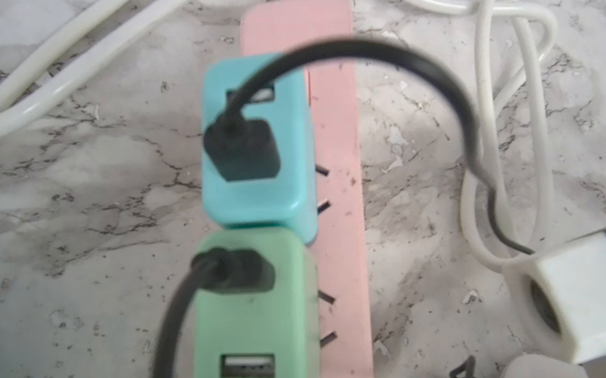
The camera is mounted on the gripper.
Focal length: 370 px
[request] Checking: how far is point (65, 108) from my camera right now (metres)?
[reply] Roughly 0.166 m
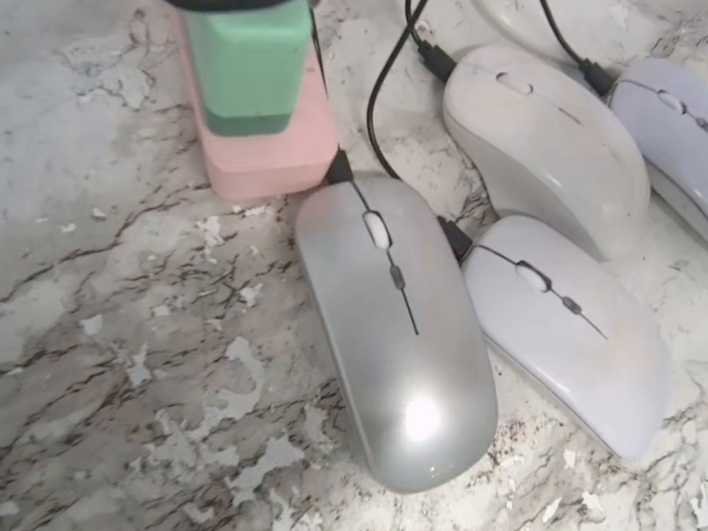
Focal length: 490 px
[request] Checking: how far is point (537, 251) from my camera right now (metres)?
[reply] Roughly 0.194 m
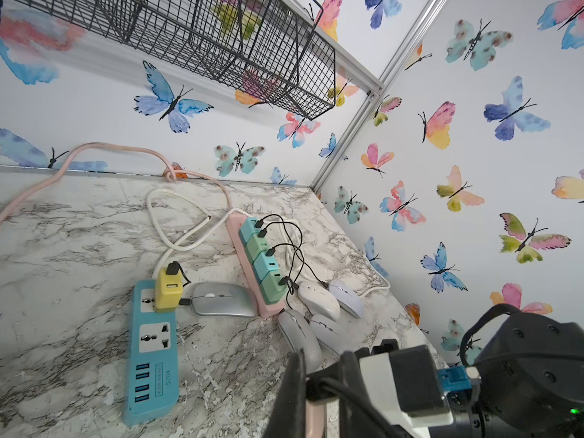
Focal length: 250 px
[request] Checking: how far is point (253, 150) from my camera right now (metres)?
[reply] Roughly 0.705 m
